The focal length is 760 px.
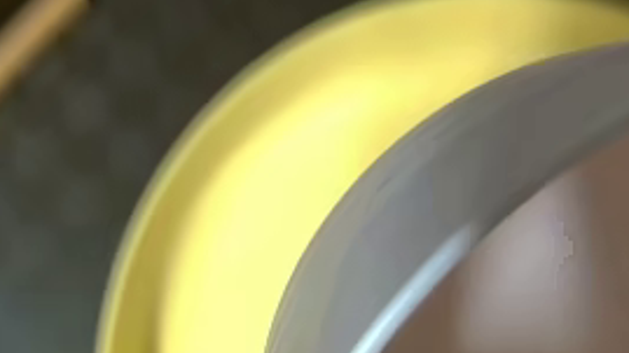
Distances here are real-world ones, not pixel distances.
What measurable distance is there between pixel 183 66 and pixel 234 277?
5.6 centimetres

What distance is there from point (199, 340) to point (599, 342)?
0.09 metres

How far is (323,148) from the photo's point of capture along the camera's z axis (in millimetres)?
189

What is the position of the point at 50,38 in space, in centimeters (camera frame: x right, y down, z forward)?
(-6.9, -3.6, 19.2)

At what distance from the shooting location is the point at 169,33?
0.20 meters

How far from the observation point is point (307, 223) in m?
0.19

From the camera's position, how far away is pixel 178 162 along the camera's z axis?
17.4 cm

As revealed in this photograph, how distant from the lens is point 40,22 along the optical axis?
0.19m

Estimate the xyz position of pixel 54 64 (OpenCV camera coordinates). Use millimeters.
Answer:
(-68, -29, 191)

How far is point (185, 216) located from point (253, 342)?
0.114 feet

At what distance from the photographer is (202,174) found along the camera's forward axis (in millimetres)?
178

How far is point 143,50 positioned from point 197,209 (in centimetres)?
4.6

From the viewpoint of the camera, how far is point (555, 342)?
140 mm

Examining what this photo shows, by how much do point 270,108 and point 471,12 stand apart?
5.4 centimetres

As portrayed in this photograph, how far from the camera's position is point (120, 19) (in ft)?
0.64

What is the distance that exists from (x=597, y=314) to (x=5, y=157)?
0.457 ft

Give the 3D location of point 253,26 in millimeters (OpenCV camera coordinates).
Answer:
(-16, -39, 199)

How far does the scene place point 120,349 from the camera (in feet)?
0.55
